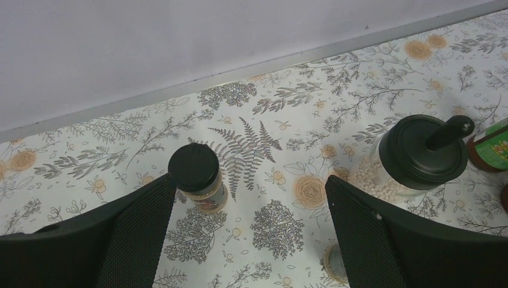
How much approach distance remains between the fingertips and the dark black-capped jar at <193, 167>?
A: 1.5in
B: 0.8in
A: 1.5in
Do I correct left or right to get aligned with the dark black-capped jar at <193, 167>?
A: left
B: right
A: left
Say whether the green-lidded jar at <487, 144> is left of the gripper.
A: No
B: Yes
A: No
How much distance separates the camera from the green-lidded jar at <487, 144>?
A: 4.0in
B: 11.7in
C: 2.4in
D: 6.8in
B: 11.7in
